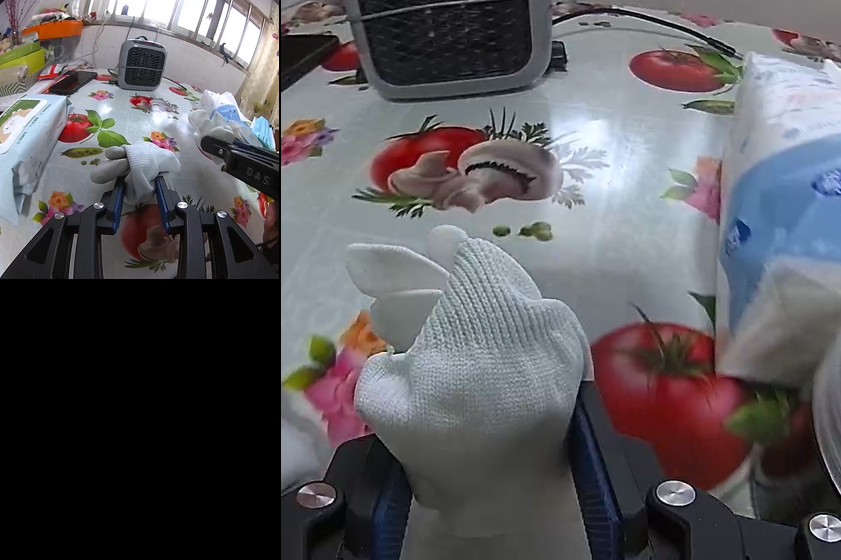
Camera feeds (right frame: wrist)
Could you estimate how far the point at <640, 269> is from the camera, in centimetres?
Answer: about 20.7 centimetres
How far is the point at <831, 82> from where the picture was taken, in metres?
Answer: about 0.176 metres
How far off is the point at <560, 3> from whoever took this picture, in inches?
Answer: about 16.0 inches
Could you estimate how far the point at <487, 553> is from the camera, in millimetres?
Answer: about 134 millimetres
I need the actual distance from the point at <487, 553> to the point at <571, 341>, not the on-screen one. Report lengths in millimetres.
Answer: about 78 millimetres
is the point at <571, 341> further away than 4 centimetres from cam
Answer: yep
